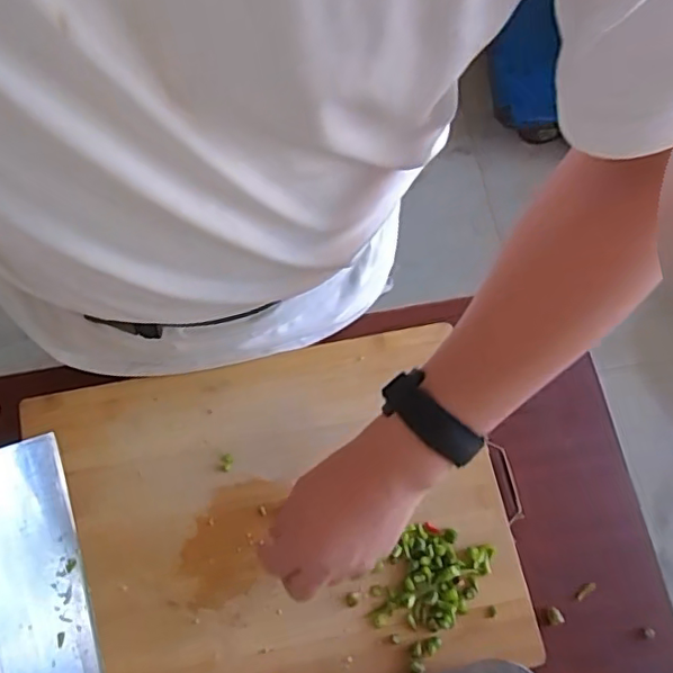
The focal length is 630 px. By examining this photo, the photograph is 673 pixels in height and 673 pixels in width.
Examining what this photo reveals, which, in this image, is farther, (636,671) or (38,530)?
(636,671)

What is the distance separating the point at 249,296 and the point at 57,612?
27.2cm

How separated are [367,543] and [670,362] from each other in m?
1.532

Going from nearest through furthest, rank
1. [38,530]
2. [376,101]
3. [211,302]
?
[376,101], [211,302], [38,530]

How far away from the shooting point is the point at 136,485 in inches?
20.52

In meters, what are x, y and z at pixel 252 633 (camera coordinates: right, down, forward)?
(-0.069, 0.243, 0.493)

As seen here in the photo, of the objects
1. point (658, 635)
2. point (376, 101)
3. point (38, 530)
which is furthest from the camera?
point (658, 635)

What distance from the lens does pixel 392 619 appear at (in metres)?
0.509

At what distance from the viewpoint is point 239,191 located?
0.956 feet

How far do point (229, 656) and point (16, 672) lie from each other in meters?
0.166

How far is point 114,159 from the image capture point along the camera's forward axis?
25.8 cm

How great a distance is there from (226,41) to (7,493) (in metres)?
0.344

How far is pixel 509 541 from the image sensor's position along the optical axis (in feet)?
1.793

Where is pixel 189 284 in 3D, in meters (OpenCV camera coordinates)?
(-0.084, -0.029, 0.351)

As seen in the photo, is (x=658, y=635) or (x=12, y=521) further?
(x=658, y=635)

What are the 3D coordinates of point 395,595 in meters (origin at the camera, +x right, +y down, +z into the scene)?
(0.047, 0.214, 0.515)

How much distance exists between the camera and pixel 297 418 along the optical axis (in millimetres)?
550

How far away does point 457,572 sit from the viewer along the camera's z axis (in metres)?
0.524

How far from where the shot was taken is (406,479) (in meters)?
0.398

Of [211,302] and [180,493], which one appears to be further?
[180,493]

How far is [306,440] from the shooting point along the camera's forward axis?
0.539m

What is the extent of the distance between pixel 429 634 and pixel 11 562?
0.329 m

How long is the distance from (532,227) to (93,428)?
383 mm
